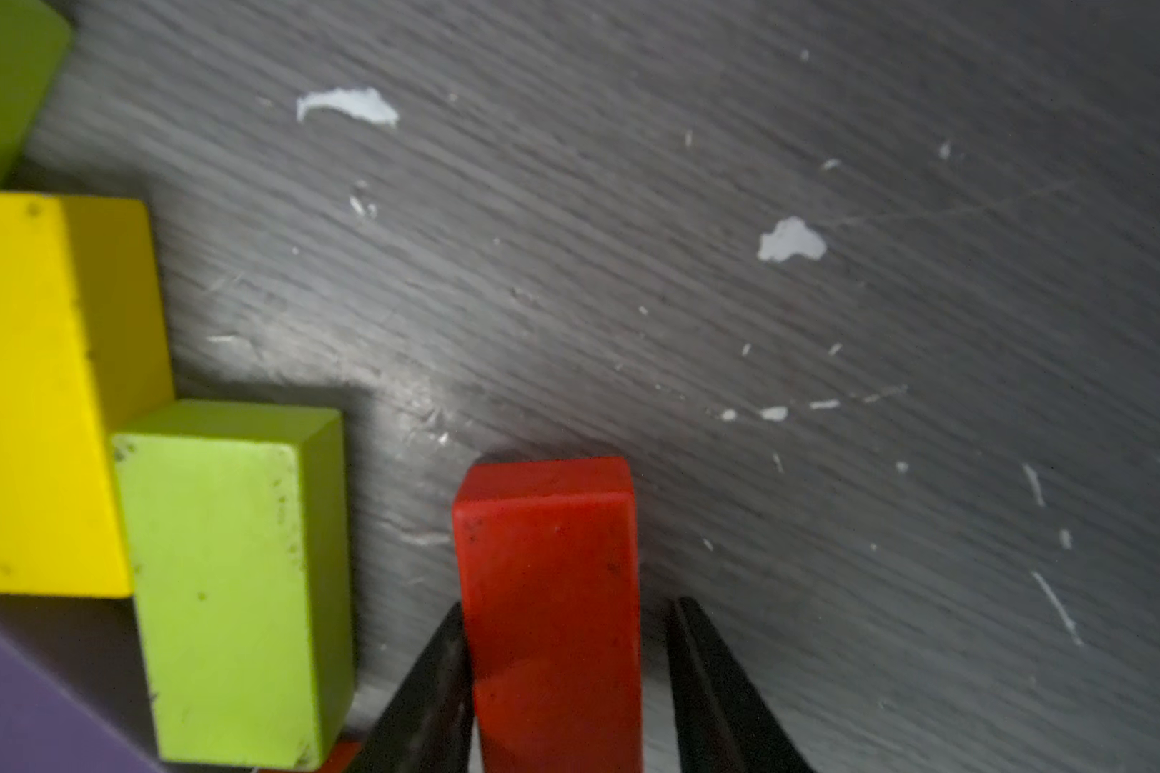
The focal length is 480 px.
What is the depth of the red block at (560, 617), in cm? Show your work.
True size: about 2.7 cm
Edge pixels: (465, 621), (639, 614)
Apparent size = sqrt((639 - 465)^2 + (621 - 614)^2) = 174 px
Distance from the camera = focal length * true size / apparent size = 480 * 2.7 / 174 = 7.4 cm
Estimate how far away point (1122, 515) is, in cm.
8.7
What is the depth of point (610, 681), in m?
0.078
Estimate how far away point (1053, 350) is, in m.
0.080
